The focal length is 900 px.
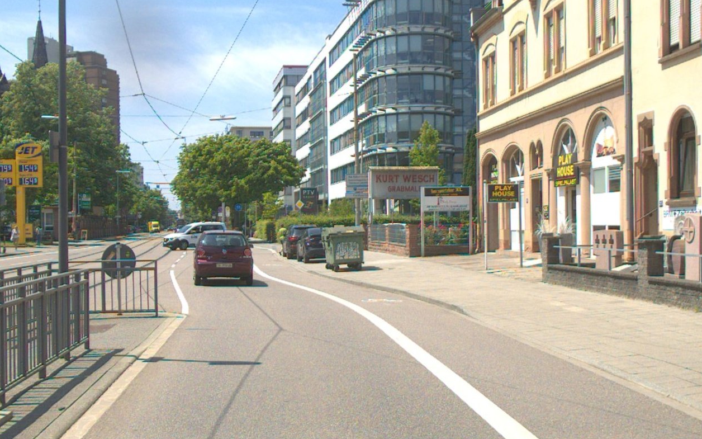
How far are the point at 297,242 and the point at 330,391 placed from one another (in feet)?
125

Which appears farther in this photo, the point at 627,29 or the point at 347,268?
the point at 347,268

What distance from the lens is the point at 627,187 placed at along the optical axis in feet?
79.6

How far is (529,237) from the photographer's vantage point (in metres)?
33.1

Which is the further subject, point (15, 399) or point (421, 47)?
point (421, 47)

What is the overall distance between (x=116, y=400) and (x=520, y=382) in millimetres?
3942

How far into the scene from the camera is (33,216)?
78.5 m

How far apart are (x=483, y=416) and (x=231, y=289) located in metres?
15.4

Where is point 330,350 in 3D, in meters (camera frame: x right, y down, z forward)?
(-0.25, 1.54, 11.10)

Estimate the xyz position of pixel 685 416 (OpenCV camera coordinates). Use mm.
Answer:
(2688, 1515, 7409)

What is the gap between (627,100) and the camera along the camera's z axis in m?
24.2

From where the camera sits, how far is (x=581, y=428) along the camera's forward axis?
6.99 m

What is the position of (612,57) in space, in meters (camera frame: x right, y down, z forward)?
(7.19, -4.25, 25.33)

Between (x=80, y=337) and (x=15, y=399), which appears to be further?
(x=80, y=337)

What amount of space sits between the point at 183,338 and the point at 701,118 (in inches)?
537

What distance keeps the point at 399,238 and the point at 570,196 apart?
13.4m

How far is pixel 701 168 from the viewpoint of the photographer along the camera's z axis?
2063 cm

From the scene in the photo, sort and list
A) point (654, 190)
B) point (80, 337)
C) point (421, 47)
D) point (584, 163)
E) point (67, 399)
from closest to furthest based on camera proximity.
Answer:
1. point (67, 399)
2. point (80, 337)
3. point (654, 190)
4. point (584, 163)
5. point (421, 47)

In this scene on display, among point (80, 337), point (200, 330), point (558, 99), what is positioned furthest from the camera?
point (558, 99)

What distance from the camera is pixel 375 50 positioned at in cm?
7663

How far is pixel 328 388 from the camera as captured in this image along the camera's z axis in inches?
333

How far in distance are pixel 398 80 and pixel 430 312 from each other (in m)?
64.6

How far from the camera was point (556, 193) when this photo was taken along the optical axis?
99.8 feet
